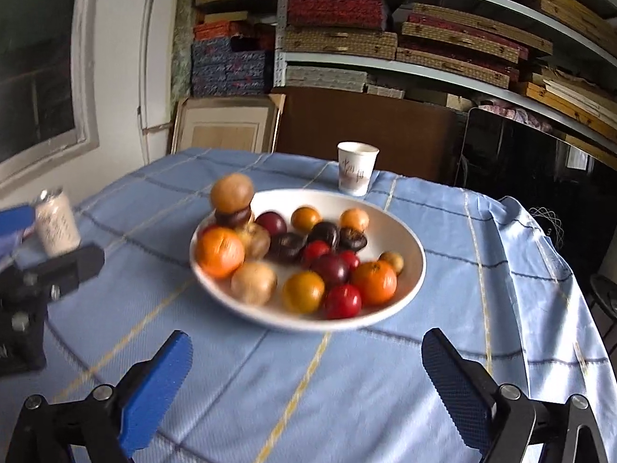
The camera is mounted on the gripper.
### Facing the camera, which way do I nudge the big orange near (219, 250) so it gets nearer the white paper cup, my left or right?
left

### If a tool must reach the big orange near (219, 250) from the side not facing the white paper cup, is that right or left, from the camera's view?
left

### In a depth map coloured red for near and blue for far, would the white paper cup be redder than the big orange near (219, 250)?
no

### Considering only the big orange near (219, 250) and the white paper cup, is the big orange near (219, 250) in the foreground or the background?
the foreground

